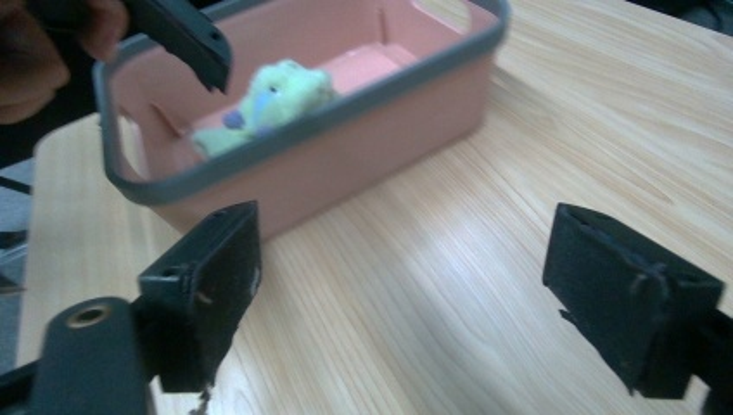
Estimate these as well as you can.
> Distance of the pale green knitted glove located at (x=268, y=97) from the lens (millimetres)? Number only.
293
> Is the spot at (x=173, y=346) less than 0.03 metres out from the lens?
nope
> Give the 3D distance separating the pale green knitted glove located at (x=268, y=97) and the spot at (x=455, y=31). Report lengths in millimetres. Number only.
159
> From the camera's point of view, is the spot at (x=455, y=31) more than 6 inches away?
yep
